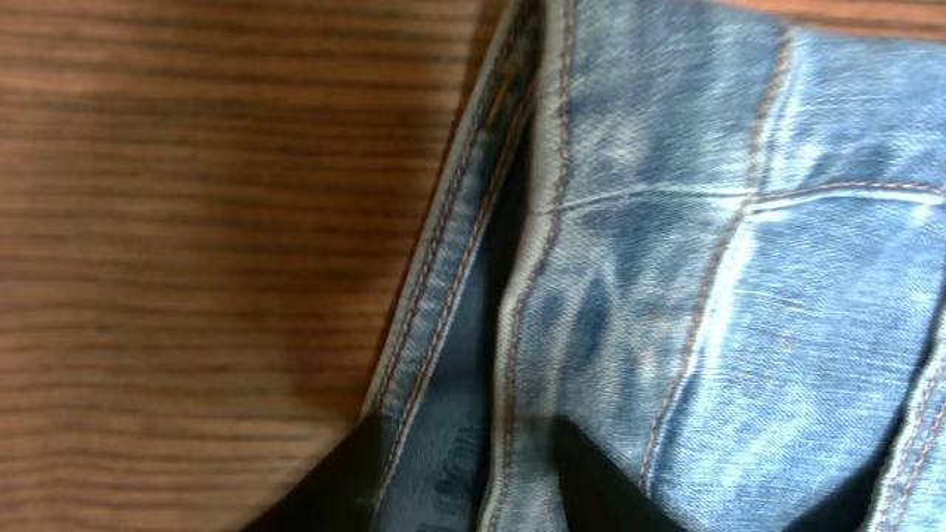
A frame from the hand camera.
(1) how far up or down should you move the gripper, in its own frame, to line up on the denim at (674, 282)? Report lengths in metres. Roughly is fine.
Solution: up: 0.03
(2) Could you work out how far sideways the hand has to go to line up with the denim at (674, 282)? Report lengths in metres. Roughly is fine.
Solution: right: 0.04
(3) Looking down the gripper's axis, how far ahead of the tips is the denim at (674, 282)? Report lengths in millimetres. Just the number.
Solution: 11
